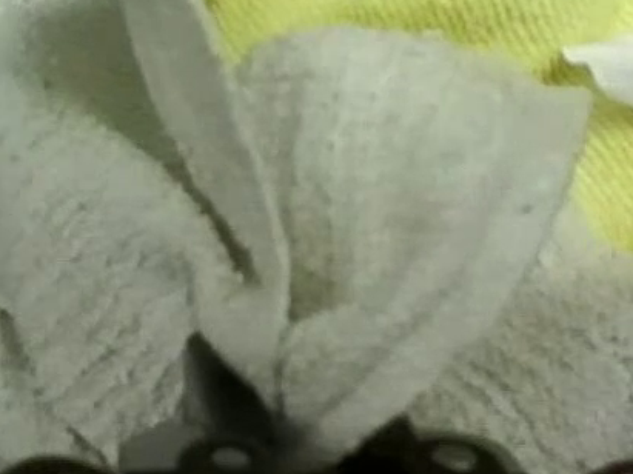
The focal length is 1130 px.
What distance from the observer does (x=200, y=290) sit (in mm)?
155

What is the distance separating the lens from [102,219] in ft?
0.52

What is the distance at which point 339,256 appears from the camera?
0.16 m

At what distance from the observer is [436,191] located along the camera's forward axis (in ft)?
0.53

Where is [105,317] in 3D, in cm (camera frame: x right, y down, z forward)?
(-2.9, 1.1, 15.6)

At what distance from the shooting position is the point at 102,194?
0.16 meters

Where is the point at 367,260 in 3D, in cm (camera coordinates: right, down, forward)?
(0.6, 0.3, 15.7)

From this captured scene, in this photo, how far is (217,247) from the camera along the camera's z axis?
0.16 metres

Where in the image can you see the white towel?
(10, 96)

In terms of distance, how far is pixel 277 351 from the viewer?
151 mm

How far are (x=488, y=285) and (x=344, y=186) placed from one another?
0.02m

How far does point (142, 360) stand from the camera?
155mm
